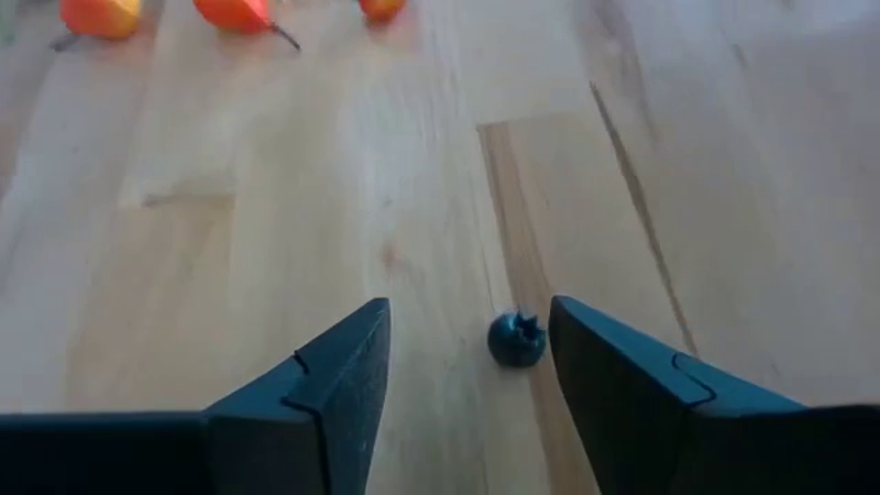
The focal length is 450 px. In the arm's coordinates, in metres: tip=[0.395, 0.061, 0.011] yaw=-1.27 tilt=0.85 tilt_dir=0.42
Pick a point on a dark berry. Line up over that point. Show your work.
Dark berry: at (516, 341)
Where the gripper would land: (483, 341)
Offset right in the picture ≈ 0.009 m
Offset up in the picture ≈ -0.001 m
Picture right, in the arm's axes = (cos(yaw), sin(yaw)) = (cos(-1.27), sin(-1.27)) = (0.296, -0.955)
Picture up, in the arm's axes = (-sin(yaw), cos(yaw)) = (0.955, 0.296)
Move = offset right × picture right + offset up × picture up = 0.009 × (0.296, -0.955) + (-0.001) × (0.955, 0.296) = (0.002, -0.009) m
New position = tip + move = (0.395, 0.061) + (0.002, -0.009) = (0.397, 0.052) m
Distance to move = √(0.002² + (-0.009)²) = 0.009 m
Lined up to begin with (within 0.02 m)? 0.009 < 0.02, so yes
